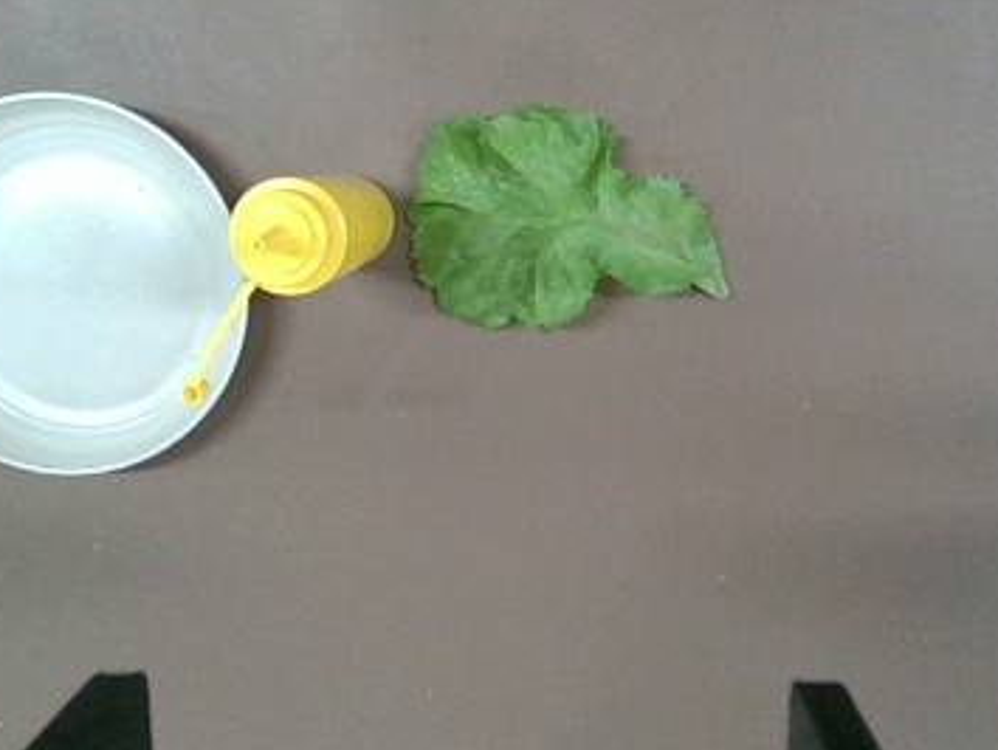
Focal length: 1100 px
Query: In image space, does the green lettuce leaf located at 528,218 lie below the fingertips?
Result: No
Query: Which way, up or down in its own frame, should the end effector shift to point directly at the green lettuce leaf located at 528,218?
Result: Up
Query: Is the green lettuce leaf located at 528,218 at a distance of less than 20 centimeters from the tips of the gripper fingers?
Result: No
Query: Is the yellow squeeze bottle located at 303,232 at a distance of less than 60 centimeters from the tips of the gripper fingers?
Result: Yes
